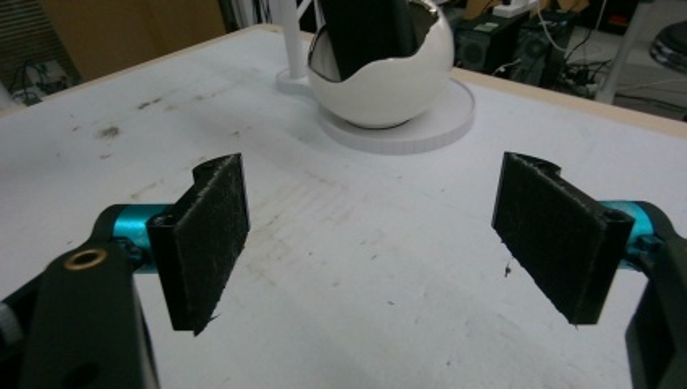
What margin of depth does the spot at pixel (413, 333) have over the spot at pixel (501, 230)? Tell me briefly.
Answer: About 0.3 ft.
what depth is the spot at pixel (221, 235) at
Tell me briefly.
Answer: 0.3 ft or so.
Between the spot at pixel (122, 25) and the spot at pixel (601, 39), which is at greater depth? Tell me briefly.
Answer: The spot at pixel (601, 39) is deeper.
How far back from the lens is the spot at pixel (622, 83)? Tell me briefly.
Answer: Looks like 5.5 ft.
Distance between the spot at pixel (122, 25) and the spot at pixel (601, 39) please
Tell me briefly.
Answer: 8.2 ft or so.
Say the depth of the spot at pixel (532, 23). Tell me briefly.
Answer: About 4.9 ft from the camera.
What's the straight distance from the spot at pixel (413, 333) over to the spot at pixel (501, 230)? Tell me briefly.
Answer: 0.4 ft or so.
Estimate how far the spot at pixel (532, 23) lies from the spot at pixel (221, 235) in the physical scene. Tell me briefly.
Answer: About 5.8 ft.
